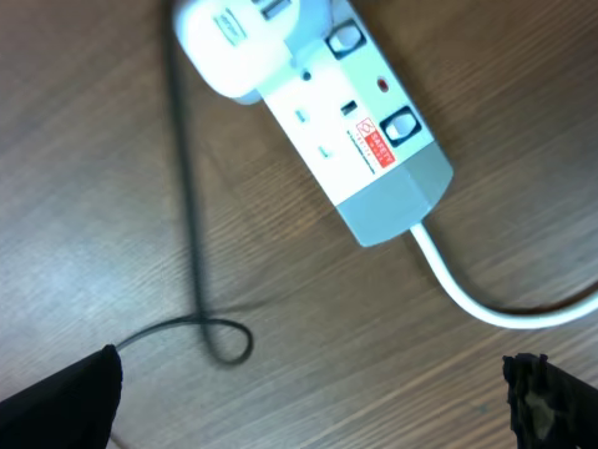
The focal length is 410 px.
How far does the camera sit from point (532,419)? Tell me briefly.
Answer:
Around 8.3 cm.
How far does point (290,319) lie from the point of view of this shot? Tell me briefly.
Answer:
Depth: 26.1 cm.
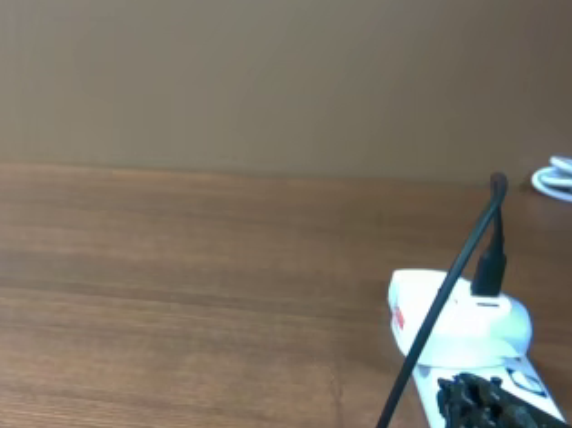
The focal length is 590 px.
How far does the camera sit from point (42,330)? Tell me briefly.
Answer:
Around 37.7 cm.
How far does point (289,4) lie from the point of view of this shot? Tell me briefly.
Answer:
Depth: 56.7 cm.
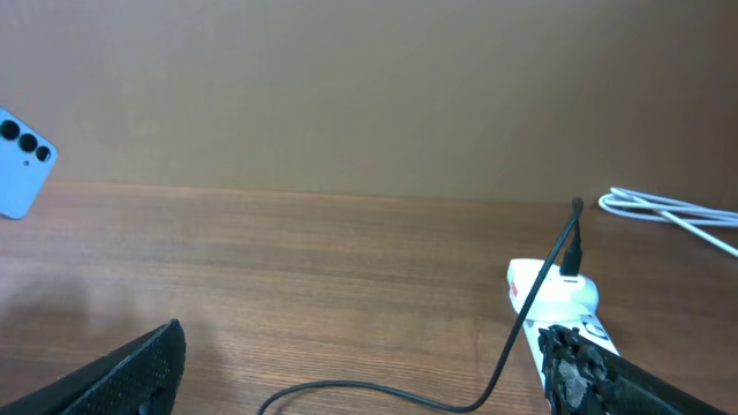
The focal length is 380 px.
How far does the camera sit from point (634,229)? Tell me briefly.
Answer:
Around 54.5 cm.
How far does point (263,129) lie from the point of view of this shot? Tell me briefly.
Answer:
Depth: 61.6 cm.
